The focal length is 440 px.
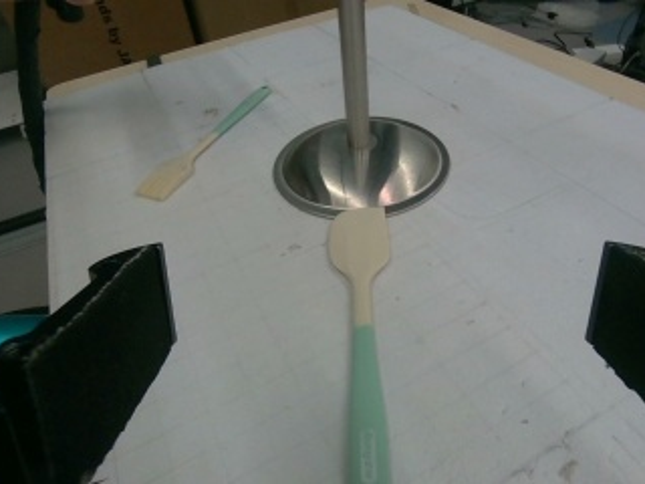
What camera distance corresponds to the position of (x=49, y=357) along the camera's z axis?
54 millimetres

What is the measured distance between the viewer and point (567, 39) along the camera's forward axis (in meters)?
1.91

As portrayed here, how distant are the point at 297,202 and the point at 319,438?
180mm

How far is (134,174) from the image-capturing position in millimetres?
398

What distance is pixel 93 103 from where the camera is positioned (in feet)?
1.70

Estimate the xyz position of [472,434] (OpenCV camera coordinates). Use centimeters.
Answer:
(7.0, 8.9, 20.1)

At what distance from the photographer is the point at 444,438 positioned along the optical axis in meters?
0.20

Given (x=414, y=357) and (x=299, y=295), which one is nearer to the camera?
(x=414, y=357)

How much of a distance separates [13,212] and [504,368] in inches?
61.84

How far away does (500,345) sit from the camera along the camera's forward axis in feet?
0.76

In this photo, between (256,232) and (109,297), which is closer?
(109,297)

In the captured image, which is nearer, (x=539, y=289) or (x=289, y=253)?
(x=539, y=289)

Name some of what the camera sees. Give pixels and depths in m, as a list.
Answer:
- spatula [363,333]: 0.244 m

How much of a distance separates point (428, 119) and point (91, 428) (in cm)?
39.8

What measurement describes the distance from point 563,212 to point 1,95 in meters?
2.21

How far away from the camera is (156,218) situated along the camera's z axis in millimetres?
347

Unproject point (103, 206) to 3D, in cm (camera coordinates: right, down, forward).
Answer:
(-18.2, -2.9, 36.7)

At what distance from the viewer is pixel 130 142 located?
441mm
